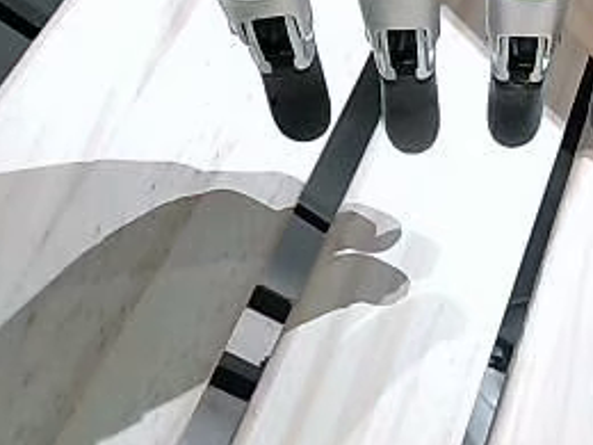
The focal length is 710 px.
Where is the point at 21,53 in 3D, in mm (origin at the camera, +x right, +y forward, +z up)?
(-63, 196, 40)

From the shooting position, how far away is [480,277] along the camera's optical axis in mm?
245

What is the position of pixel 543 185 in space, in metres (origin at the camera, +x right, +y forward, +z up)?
(0.094, 0.263, 0.015)

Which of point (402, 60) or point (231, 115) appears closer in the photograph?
point (402, 60)

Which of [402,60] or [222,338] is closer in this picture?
[402,60]

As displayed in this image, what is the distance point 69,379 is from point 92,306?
0.060 feet

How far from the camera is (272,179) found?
217mm

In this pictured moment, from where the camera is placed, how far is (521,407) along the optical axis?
0.240m

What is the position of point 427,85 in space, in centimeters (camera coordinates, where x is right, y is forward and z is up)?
(2.9, 16.1, 3.1)

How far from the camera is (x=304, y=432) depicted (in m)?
0.208

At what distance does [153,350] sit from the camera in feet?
0.640

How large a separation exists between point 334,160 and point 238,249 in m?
0.042

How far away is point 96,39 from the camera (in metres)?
0.204

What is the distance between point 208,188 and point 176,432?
6.6 centimetres

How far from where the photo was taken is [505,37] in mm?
148

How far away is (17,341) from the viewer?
0.183 meters

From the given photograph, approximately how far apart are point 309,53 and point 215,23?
76 mm

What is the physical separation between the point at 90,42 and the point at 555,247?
168 millimetres

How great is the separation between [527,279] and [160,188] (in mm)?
133

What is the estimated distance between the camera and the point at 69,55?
0.201 meters
